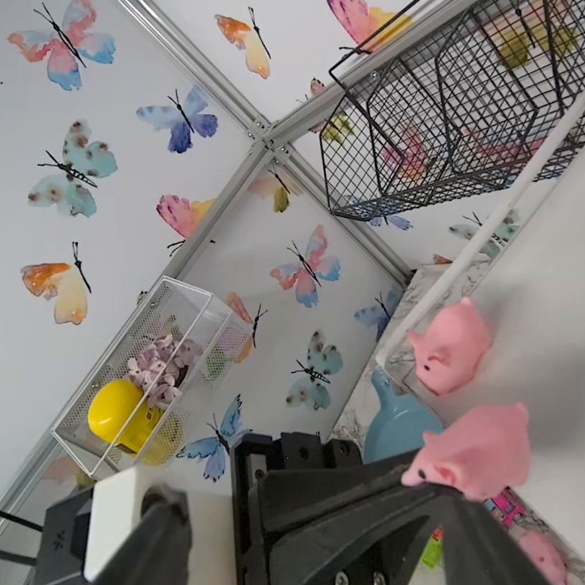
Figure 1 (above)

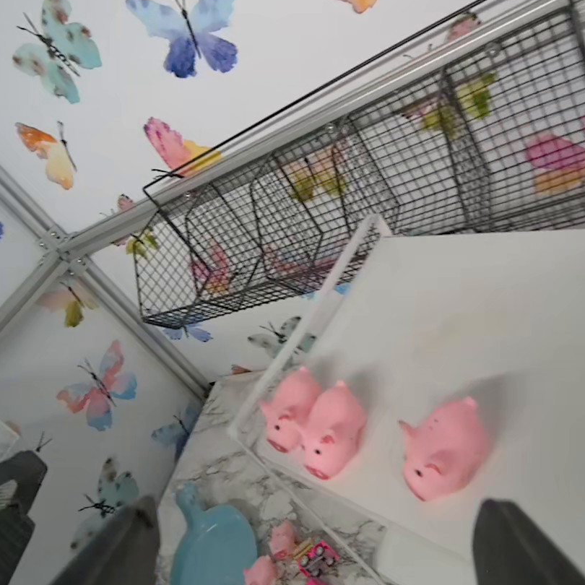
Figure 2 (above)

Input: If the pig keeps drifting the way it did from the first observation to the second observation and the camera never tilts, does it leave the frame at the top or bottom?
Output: bottom
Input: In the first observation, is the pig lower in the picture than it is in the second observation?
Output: no
